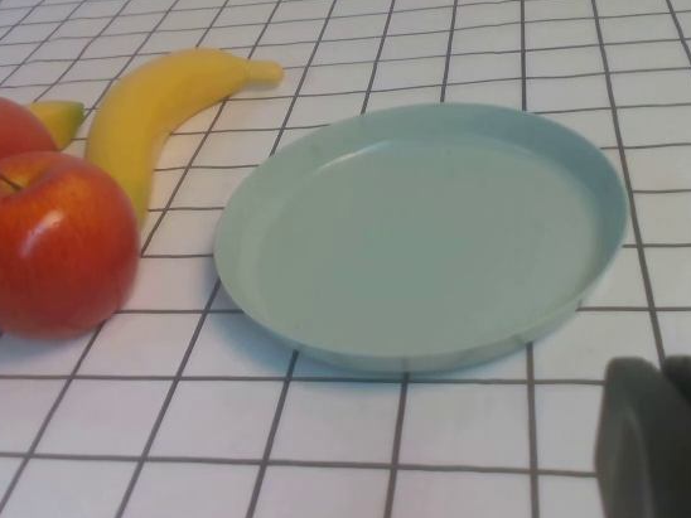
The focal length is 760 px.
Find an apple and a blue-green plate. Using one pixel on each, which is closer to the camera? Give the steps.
Apple: at (54, 245), depth ≈ 30.8 cm
Blue-green plate: at (416, 238), depth ≈ 36.8 cm
Comparison: 30.8 < 36.8
Closer to the camera: apple
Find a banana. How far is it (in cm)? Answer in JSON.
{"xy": [159, 95], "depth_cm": 45.1}
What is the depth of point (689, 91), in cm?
44.1
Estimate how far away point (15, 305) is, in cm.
30.9
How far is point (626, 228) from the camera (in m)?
0.334
